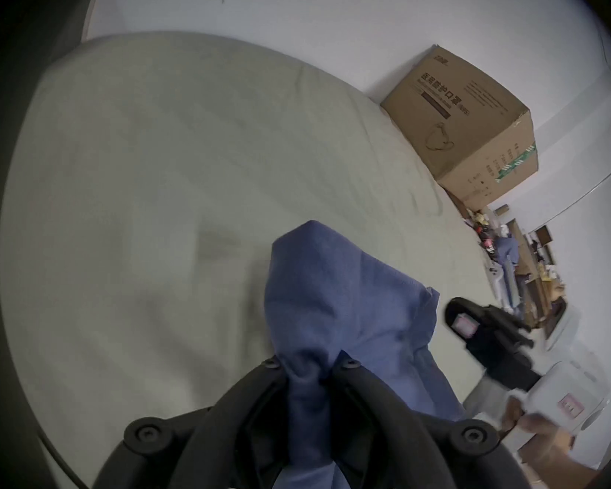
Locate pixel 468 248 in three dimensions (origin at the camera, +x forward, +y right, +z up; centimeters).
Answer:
(53.3, 51.0, -0.2)

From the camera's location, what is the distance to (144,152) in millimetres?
169

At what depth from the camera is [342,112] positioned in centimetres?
48.9

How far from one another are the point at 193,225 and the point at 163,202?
0.126ft

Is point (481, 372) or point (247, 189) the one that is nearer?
point (247, 189)

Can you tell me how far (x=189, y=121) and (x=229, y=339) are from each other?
261 millimetres

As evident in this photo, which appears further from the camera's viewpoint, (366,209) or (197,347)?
(366,209)

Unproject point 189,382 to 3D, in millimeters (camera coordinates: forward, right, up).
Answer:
(109, -81, -93)

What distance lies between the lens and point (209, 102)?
0.26 meters

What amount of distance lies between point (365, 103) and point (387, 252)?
75.7cm

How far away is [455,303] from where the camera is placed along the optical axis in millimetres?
174

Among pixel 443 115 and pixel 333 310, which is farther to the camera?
pixel 443 115

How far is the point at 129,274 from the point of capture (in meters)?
0.12

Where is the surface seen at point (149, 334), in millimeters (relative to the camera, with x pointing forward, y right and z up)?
(112, -110, -60)

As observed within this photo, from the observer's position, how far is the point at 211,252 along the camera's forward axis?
164mm

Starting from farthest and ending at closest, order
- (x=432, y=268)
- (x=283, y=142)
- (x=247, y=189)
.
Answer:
(x=432, y=268)
(x=283, y=142)
(x=247, y=189)

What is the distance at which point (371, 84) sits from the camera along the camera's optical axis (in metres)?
0.85

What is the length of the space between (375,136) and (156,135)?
0.53m

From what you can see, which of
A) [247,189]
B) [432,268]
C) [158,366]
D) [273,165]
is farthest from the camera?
[432,268]

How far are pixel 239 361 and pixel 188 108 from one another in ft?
1.04

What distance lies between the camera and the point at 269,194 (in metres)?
0.22

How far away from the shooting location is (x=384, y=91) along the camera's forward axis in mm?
892

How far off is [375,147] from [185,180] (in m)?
0.44
